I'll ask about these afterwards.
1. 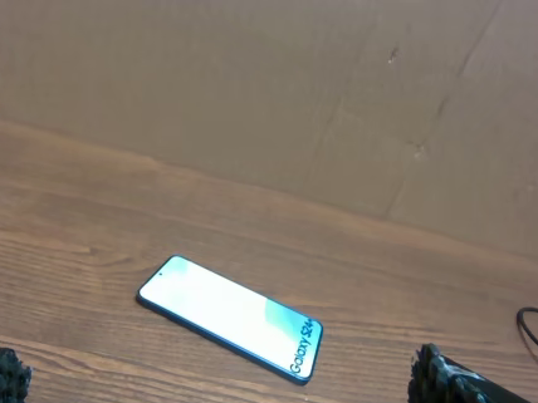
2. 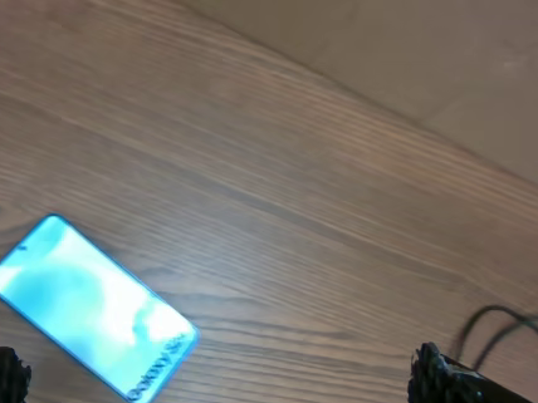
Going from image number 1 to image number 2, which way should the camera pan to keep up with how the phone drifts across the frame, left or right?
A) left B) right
A)
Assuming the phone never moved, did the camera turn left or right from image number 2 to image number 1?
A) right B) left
B)
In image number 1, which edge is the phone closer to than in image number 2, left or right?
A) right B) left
A)
